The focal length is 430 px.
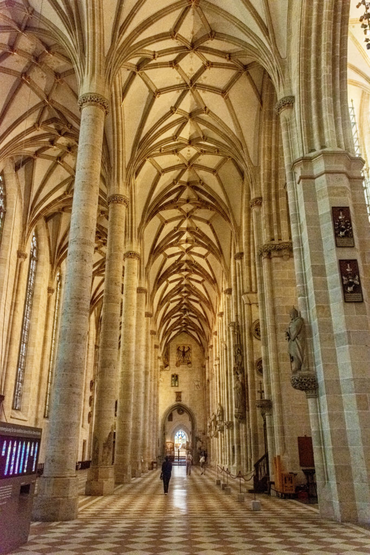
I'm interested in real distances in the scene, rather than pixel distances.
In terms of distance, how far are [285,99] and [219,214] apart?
1510 cm

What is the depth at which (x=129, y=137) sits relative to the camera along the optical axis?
18.2 meters

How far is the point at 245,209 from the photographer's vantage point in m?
21.6

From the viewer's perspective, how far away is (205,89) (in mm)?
18094

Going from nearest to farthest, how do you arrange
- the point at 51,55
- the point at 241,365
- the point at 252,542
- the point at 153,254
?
the point at 252,542 → the point at 51,55 → the point at 241,365 → the point at 153,254

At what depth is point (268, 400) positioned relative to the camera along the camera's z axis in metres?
14.5

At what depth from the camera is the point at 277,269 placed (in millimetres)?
15516

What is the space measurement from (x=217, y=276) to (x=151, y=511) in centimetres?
2471

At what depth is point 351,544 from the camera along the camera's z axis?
6.07 meters

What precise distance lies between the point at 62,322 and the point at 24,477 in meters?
4.49

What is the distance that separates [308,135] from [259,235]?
6444 millimetres

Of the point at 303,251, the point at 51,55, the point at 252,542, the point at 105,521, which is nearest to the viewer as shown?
the point at 252,542

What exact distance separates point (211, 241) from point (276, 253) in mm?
13911

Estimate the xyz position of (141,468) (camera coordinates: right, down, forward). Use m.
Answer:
(-2.36, 10.29, 23.36)

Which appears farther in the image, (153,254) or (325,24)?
(153,254)

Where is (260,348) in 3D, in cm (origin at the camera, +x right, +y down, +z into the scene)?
(335, 315, 1917)

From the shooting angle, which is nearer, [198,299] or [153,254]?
[153,254]

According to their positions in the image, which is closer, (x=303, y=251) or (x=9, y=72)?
(x=303, y=251)

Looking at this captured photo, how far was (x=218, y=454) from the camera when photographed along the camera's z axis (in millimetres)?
33938

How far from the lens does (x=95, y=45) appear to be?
12617 mm

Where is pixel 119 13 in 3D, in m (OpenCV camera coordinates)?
(-2.02, -8.16, 13.39)

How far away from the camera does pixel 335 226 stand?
9656 mm

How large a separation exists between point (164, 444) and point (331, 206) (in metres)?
44.5
